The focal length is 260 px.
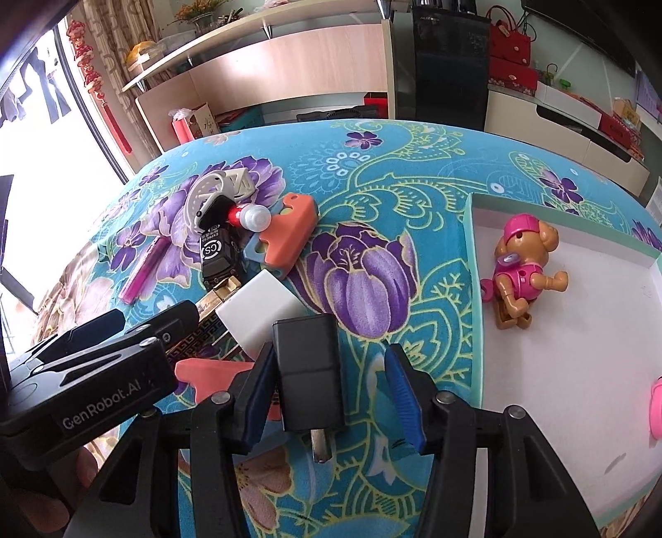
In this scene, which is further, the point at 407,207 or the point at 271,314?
the point at 407,207

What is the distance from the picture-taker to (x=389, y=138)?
252mm

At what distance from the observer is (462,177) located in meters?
0.203

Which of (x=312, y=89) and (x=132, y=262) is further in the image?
(x=312, y=89)

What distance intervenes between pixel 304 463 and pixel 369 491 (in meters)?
0.037

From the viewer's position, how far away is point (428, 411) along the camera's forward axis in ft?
0.225

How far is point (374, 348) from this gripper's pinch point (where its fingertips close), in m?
0.026

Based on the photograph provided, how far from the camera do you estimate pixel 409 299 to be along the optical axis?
153 mm

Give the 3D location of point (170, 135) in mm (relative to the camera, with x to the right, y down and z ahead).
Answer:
(-892, -833, 1028)

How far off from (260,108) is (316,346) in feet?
5.818

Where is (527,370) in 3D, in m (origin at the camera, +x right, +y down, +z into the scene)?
(0.115, 0.050, 0.108)

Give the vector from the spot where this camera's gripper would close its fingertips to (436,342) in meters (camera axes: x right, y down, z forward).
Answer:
(0.060, -0.003, 0.004)

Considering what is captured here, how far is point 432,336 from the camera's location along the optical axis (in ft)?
0.447

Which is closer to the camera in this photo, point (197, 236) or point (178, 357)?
point (178, 357)

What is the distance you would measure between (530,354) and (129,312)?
1.022ft

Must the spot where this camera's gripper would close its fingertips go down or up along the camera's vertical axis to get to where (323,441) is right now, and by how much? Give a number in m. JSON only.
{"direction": "down", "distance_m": 0.027}

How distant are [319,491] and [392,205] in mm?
206

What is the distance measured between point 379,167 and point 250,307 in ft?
0.589

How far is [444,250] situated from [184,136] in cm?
141.0

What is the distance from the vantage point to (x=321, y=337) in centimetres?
10.7

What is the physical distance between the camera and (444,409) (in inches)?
2.64

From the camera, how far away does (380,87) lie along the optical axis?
97.8cm

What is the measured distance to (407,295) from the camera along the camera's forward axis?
154 millimetres

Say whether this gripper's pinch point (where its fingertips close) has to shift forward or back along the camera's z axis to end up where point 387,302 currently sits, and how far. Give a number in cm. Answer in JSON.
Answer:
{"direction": "forward", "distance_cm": 2.5}

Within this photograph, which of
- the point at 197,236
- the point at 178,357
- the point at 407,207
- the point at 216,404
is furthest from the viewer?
the point at 197,236

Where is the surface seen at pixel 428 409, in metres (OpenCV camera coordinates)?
(0.031, 0.040, 0.069)

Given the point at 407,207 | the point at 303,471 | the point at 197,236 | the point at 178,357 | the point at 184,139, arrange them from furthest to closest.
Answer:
the point at 184,139
the point at 197,236
the point at 407,207
the point at 178,357
the point at 303,471
